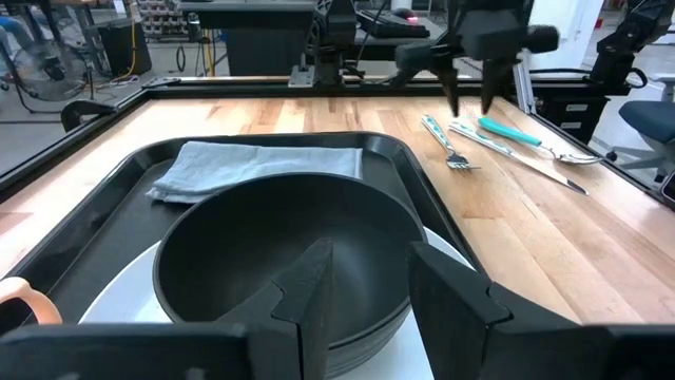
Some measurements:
### Could you tell me the side and height adjustment to line the gripper up with the plate seen at column 124, row 304? Answer in a sentence.
Lining up the fingers on the plate seen at column 124, row 304 means moving them 15.4 centimetres to the left and 9.1 centimetres down.

### How far does the fork seen at column 458, row 163 sit to either side of the jaws? Answer in a sentence.
To line the gripper up with the fork seen at column 458, row 163, it needs to move 14.6 centimetres to the right.

### Euclidean distance, fingertips → the grey napkin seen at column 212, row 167? Answer in a sentence.
The Euclidean distance from the gripper fingertips to the grey napkin is 34.7 centimetres.

### How far off is the black tray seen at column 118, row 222 from the hand's fingertips? Answer in a sentence.
From the fingertips, the distance to the black tray comes to 34.0 centimetres.

### How far is the plate seen at column 124, row 304 beyond where the jaws currently end, along the gripper axis? Answer in a sentence.
The plate seen at column 124, row 304 lies ahead of the gripper tips, along the gripper axis, by 8.9 centimetres.

### Would the fork seen at column 458, row 163 remain out ahead of the end effector after it moves 20 centimetres forward? Yes or no?
Yes

